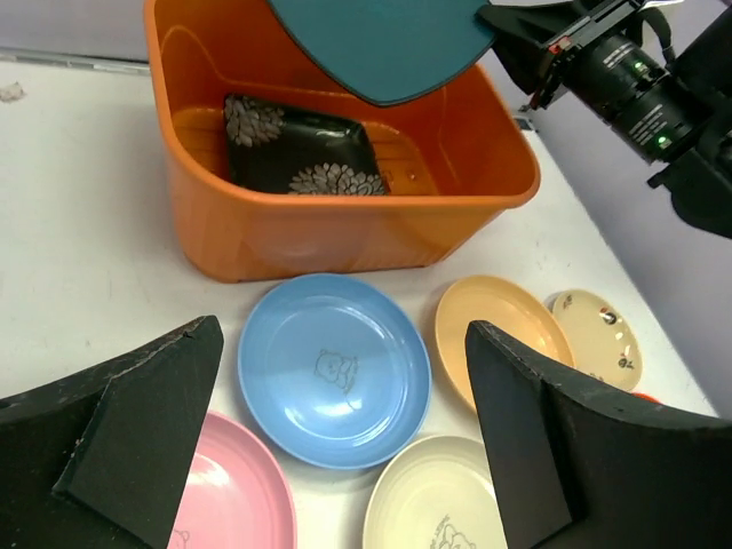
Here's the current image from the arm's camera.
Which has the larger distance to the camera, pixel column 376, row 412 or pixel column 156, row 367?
Pixel column 376, row 412.
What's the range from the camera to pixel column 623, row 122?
14.7 in.
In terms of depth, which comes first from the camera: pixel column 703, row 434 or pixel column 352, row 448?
Pixel column 703, row 434.
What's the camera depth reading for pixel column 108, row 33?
21.6 in.
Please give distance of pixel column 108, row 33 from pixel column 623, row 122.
23.1 in.
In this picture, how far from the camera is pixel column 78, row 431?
3.0 in.
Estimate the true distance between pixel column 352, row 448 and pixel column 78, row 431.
14.5 in.
